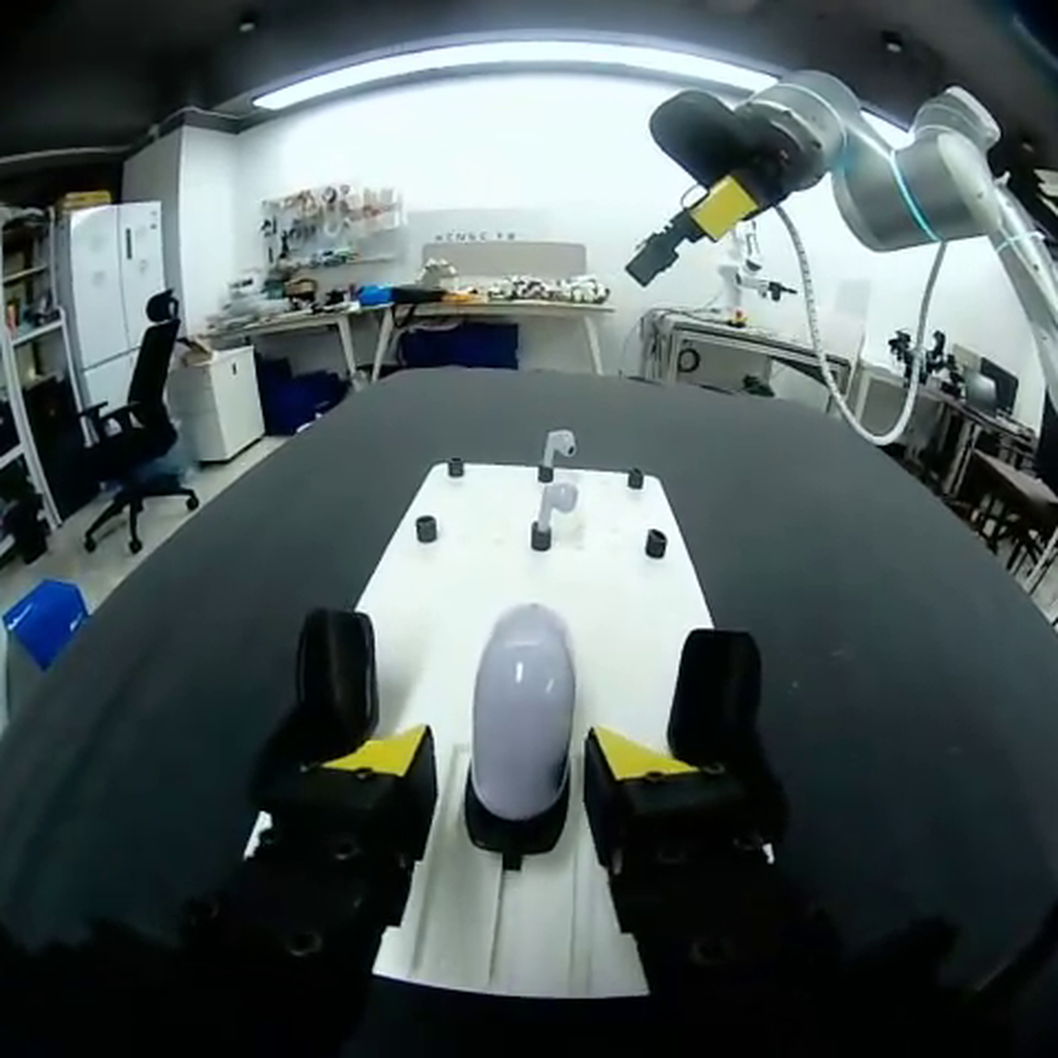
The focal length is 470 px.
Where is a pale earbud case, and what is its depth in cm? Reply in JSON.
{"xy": [525, 695], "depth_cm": 9.3}
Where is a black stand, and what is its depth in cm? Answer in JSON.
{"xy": [516, 834], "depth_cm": 9.7}
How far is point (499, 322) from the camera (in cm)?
262.1
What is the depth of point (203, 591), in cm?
21.6
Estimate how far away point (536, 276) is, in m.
2.546
